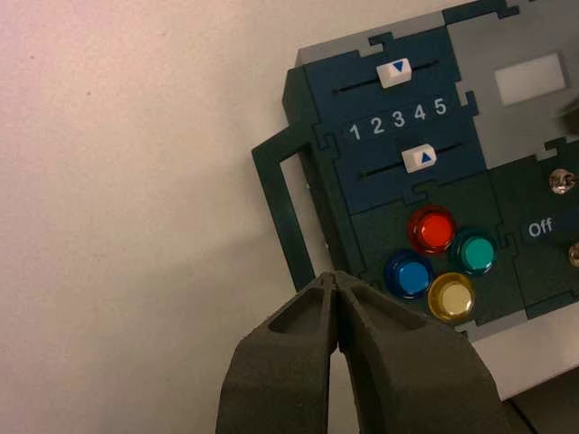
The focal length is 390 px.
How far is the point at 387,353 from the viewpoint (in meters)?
0.079

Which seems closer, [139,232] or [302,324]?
[302,324]

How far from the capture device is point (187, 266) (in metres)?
0.333

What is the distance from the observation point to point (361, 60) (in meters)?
0.247

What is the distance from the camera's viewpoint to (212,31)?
1.070 feet

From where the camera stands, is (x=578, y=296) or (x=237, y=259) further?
(x=237, y=259)

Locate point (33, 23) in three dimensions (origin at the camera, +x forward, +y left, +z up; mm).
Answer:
(317, 201, 153)

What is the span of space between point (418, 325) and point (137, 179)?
0.289 metres

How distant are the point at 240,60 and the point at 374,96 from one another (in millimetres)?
135

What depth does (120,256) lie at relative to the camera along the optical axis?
1.080 ft

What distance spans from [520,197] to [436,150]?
69 millimetres

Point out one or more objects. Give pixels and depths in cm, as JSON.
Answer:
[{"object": "twin white slider", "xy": [394, 73], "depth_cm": 23.4}, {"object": "bottom slider", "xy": [420, 158], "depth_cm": 23.7}]

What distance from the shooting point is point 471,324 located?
0.854ft

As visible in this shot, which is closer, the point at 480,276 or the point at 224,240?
the point at 480,276

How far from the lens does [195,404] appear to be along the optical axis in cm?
33.8

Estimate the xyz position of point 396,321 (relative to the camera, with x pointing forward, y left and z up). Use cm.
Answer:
(9.3, -2.6, -2.5)

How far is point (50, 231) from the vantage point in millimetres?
325
